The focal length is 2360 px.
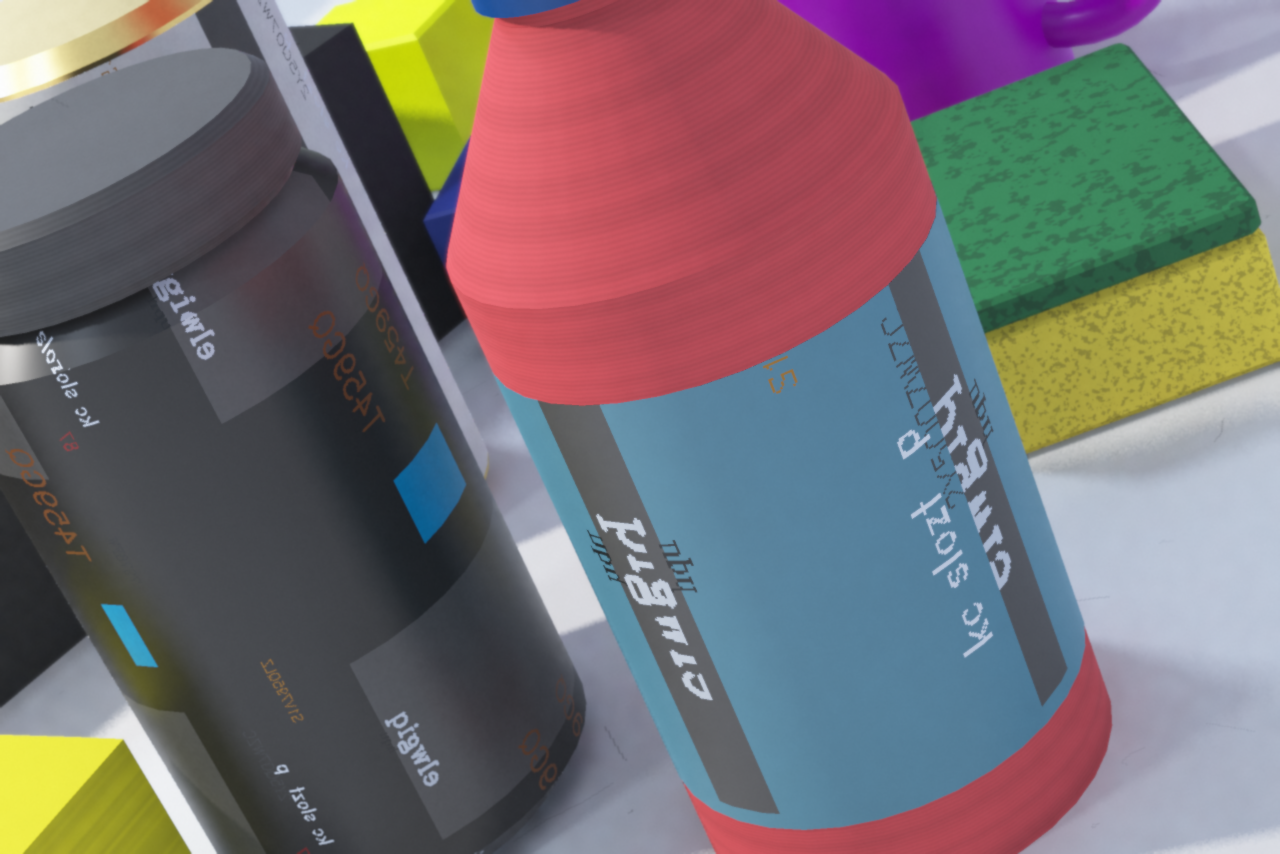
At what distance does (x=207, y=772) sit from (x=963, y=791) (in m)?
0.116

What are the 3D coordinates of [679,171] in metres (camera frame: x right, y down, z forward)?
(0.005, -0.031, 0.284)

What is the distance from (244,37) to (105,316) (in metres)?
0.113

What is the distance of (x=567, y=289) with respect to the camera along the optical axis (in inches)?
11.34

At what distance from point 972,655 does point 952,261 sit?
0.173ft

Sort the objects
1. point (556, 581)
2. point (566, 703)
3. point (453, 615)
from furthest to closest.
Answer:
point (556, 581), point (566, 703), point (453, 615)

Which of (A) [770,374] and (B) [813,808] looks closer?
(A) [770,374]

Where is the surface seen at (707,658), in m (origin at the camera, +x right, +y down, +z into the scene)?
(0.009, 0.031, 0.314)

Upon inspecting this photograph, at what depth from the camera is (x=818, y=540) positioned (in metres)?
0.301

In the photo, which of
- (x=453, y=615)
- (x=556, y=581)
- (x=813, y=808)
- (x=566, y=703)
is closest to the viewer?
(x=813, y=808)

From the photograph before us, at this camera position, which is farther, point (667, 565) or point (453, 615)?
point (453, 615)

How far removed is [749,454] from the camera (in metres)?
0.295

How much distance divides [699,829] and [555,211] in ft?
0.376

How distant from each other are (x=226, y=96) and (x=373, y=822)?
4.38 inches

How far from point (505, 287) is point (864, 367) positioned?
4.6cm

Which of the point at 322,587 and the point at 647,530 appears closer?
the point at 647,530

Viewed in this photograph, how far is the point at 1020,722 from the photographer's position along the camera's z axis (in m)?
0.323

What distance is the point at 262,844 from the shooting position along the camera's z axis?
0.364 meters

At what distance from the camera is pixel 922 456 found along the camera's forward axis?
0.303 metres

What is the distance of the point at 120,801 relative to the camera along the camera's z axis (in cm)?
36.3

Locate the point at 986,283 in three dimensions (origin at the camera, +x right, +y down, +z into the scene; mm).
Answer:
(60, -25, 406)

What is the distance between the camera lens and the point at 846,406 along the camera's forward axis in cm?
29.5

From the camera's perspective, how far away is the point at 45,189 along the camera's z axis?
32.5 centimetres
